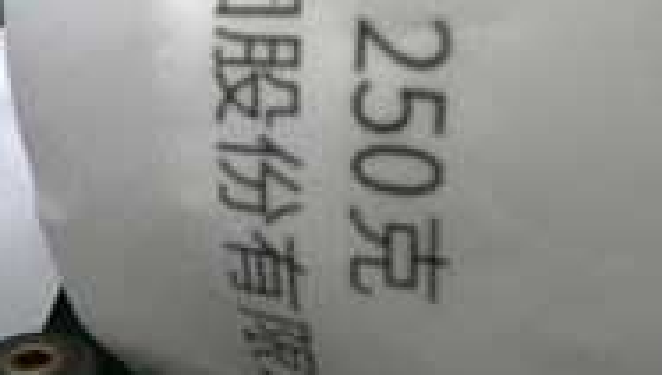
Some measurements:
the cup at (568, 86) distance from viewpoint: 4.9 centimeters
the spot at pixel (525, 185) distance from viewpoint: 5.2 centimeters
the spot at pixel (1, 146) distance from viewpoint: 30.9 centimeters
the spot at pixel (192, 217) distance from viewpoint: 6.3 centimeters
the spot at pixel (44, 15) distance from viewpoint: 6.3 centimeters
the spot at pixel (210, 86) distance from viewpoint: 5.7 centimeters
